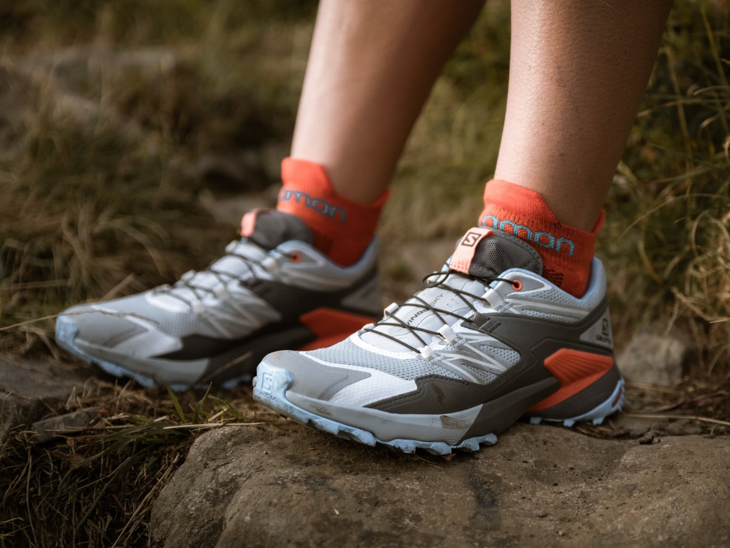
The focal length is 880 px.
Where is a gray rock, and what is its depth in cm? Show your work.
Pixel: (654, 357)
Edge pixels: (619, 368), (689, 344)
Apparent size = √((689 − 619)² + (368 − 344)²) = 74 px
Actual size ≈ 6.5 cm
Distance from the camera = focal length × actual size / apparent size = 880 × 6.5 / 74 = 77.3 cm
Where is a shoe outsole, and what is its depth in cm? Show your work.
Pixel: (282, 379)
Edge pixels: (253, 396), (615, 410)
Apparent size = √((615 − 253)² + (410 − 396)²) = 362 px
Actual size ≈ 23.3 cm
Distance from the camera = focal length × actual size / apparent size = 880 × 23.3 / 362 = 56.6 cm
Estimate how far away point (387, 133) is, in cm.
73.1
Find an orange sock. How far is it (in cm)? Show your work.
Pixel: (541, 233)
Edge pixels: (486, 185), (590, 275)
Apparent size = √((590 − 486)² + (275 − 185)²) = 138 px
Actual size ≈ 9.6 cm
Distance from the camera = focal length × actual size / apparent size = 880 × 9.6 / 138 = 61.2 cm
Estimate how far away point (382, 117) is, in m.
0.725
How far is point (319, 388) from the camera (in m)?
0.563
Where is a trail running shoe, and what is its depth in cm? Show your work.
Pixel: (457, 357)
Edge pixels: (259, 400), (609, 321)
Apparent size = √((609 − 259)² + (400 − 321)²) = 359 px
Actual size ≈ 24.6 cm
Distance from the camera = focal length × actual size / apparent size = 880 × 24.6 / 359 = 60.3 cm
